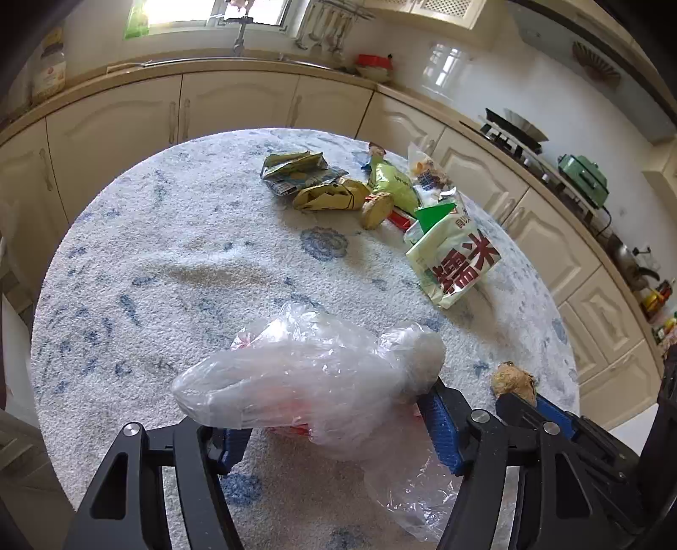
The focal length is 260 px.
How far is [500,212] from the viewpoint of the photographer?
2.849 ft

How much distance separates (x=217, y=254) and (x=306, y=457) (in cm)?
16.9

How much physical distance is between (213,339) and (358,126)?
1.33 metres

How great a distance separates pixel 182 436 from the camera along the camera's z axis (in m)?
0.06

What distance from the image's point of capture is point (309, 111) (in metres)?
0.90

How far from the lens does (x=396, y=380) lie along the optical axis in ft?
0.29

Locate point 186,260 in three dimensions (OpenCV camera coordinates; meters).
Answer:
(-0.124, -0.030, 0.191)

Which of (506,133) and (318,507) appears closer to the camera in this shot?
(318,507)

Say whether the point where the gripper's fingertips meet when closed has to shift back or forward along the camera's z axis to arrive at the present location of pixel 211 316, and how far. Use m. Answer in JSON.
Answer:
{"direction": "forward", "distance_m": 0.041}

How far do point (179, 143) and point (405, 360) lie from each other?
0.96 meters

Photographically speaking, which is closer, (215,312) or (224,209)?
(215,312)

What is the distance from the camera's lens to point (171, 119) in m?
0.56

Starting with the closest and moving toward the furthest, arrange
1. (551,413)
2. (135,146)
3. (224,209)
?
(551,413)
(224,209)
(135,146)

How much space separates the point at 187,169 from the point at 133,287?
0.19 meters

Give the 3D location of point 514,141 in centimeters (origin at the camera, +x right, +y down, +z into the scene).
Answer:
(74.3, -65.8, 78.6)

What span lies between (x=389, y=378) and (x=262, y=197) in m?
0.25

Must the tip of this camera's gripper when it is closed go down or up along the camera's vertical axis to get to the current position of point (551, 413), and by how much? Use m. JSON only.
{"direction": "down", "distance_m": 0.035}

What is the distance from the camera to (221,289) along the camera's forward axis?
7.34 inches

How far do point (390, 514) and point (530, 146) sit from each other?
1276 mm

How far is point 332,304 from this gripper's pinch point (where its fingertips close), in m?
0.09

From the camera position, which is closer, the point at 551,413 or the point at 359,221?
the point at 551,413

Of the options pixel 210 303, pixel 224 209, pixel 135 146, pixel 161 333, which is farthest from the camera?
pixel 135 146

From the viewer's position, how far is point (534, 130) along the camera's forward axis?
73.6 centimetres

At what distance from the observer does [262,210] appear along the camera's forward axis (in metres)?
0.26

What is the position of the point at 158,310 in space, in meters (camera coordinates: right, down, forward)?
(-0.130, 0.009, 0.160)

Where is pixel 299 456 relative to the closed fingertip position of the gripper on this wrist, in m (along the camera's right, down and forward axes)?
(-0.022, 0.055, -0.001)

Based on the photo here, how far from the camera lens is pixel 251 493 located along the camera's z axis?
0.11m
